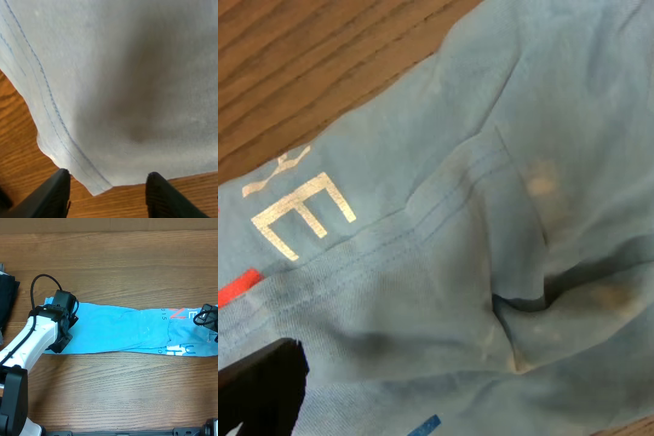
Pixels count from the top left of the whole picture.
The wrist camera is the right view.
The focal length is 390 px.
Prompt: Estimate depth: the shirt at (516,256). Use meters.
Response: 0.156 m

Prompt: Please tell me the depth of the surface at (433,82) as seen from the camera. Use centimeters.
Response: 14.3 cm

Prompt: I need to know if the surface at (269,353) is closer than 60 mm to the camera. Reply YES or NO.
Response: NO

